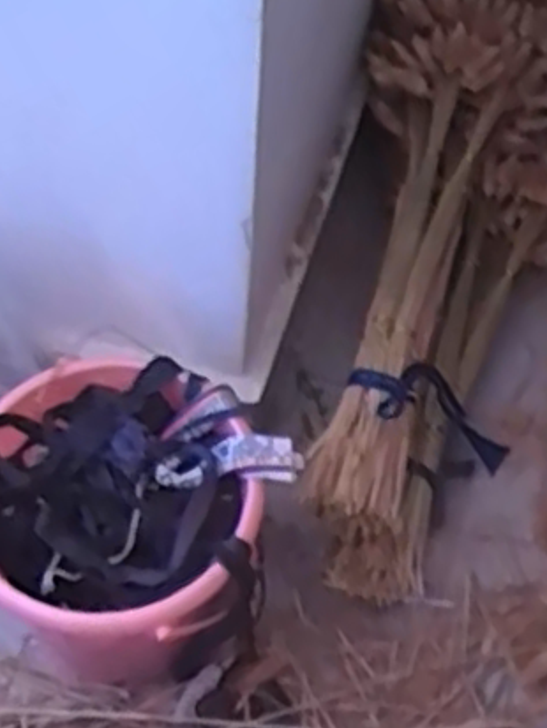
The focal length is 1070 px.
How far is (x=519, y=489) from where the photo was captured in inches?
41.25

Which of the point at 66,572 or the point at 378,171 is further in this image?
the point at 378,171

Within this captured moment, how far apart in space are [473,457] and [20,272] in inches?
18.17

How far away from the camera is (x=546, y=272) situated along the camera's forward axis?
1.163 meters

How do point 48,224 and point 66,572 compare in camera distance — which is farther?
point 48,224

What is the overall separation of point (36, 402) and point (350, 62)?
489 millimetres

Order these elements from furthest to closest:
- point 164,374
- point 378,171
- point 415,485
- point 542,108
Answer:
point 378,171 > point 542,108 > point 415,485 > point 164,374

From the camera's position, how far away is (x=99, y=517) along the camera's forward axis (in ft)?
2.630

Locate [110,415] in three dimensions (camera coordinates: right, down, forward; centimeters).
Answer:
(-12.7, 4.0, 84.6)

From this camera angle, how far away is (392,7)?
3.749 ft

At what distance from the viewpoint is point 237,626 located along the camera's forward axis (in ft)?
3.006

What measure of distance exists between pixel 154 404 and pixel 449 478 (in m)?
0.320

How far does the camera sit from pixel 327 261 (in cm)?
114.2

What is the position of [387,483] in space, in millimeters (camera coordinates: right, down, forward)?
(94, 98, 881)

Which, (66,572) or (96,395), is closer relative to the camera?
(66,572)

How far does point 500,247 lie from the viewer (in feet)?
3.853

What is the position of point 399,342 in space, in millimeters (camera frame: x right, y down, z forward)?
(112, -19, 946)

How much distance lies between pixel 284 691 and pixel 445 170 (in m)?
0.533

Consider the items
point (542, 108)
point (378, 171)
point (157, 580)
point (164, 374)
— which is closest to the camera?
point (157, 580)

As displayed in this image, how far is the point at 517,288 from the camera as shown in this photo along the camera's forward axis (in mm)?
1124

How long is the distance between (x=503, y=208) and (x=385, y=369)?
1.015ft

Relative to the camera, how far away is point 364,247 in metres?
1.221

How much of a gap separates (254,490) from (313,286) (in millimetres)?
380
